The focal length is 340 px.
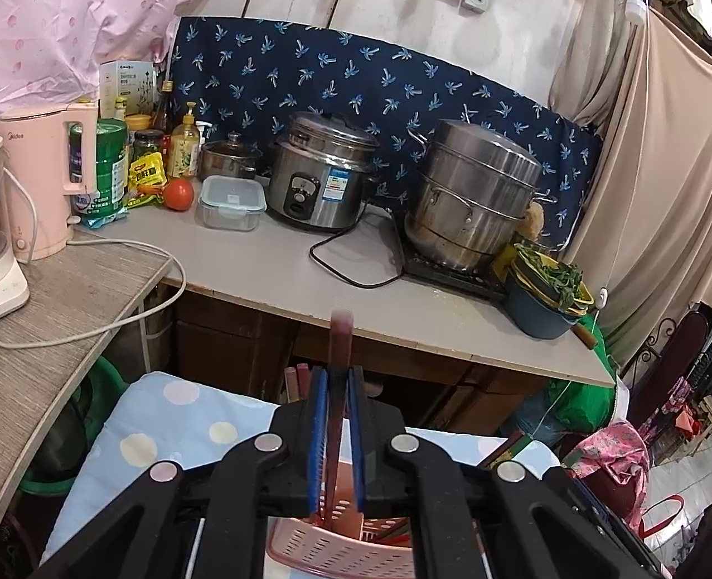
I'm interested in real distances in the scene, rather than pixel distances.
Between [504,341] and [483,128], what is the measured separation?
1.531 ft

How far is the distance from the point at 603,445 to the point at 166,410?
1.174 meters

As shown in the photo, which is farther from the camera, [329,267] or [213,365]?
[213,365]

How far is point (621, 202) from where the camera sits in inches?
33.28

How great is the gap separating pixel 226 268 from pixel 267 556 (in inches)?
18.76

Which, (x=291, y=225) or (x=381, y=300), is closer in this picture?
(x=381, y=300)

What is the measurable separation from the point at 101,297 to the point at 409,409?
0.905 meters

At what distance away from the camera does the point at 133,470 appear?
28.0 centimetres

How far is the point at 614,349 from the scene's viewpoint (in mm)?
1117

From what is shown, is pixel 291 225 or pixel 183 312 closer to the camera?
pixel 183 312

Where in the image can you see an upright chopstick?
(340, 337)

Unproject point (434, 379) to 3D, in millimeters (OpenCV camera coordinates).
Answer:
(196, 223, 814)

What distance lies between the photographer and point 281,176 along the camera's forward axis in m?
0.755

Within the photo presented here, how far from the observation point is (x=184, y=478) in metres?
0.061

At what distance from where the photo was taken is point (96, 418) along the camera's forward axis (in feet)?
1.605

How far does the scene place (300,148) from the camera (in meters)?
0.721

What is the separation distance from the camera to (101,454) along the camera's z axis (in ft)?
0.904

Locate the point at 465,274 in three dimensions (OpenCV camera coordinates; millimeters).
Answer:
(263, -36, 790)
